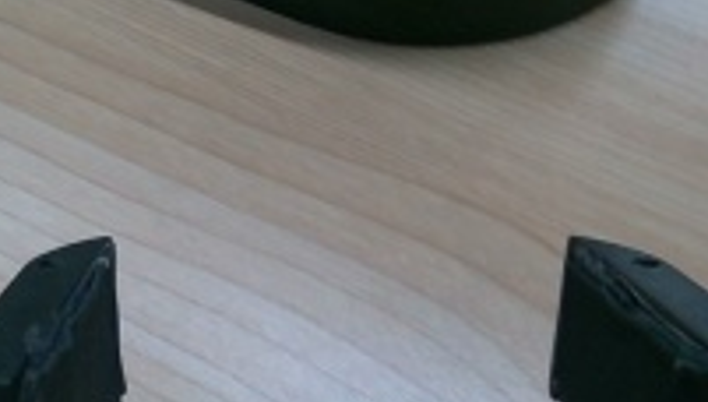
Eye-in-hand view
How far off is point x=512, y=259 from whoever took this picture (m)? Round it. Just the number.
0.17
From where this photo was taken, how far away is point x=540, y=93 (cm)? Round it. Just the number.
20
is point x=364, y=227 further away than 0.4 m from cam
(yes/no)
no
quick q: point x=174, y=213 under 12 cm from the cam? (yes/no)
no
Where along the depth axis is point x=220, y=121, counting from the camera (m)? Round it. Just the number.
0.19
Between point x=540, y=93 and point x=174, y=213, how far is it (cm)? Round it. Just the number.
9
